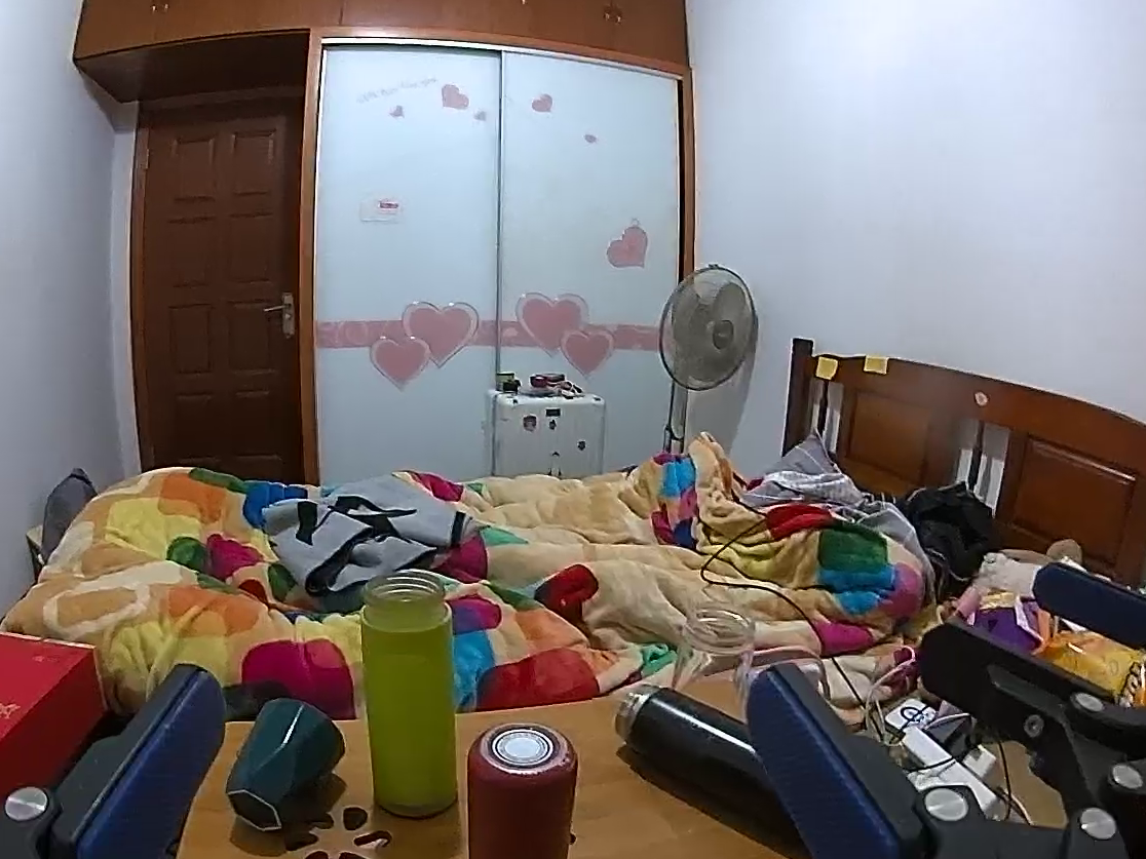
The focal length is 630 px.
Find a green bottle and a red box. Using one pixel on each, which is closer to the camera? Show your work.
Green bottle: pixel (404, 613), depth: about 39.5 cm
Red box: pixel (4, 718), depth: about 44.7 cm
Compare the depths: 39.5 < 44.7
Closer to the camera: green bottle
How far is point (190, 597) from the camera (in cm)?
75.0
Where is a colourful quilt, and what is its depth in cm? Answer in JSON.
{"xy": [575, 585], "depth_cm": 92.1}
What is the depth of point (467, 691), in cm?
74.0
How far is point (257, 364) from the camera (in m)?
2.822
